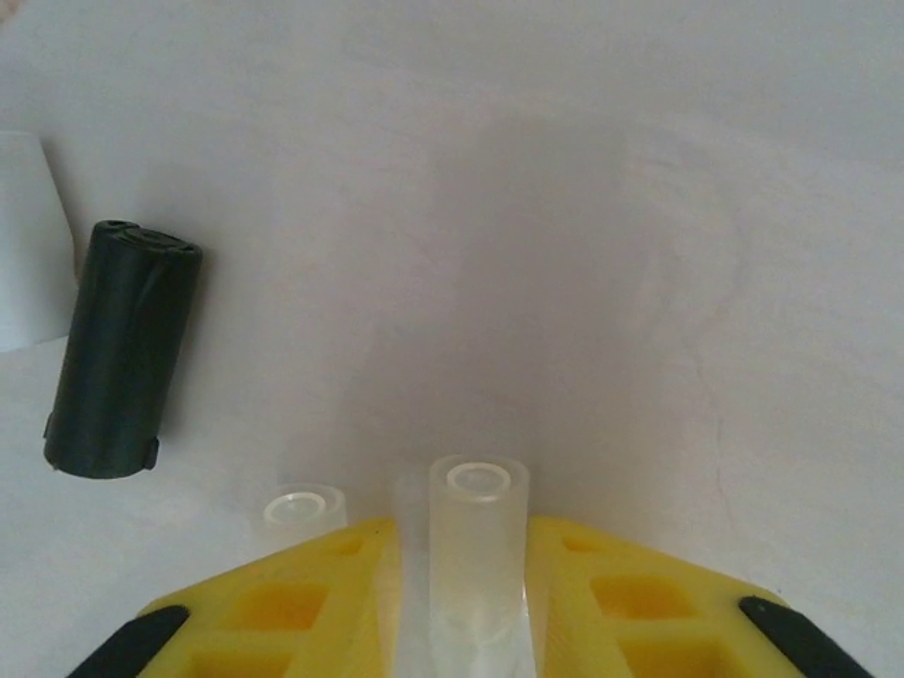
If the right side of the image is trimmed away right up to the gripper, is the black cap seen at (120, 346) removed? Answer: No.
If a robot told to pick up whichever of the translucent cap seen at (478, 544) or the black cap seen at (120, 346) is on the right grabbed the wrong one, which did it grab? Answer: The black cap.
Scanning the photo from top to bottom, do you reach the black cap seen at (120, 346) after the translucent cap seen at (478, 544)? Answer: No.
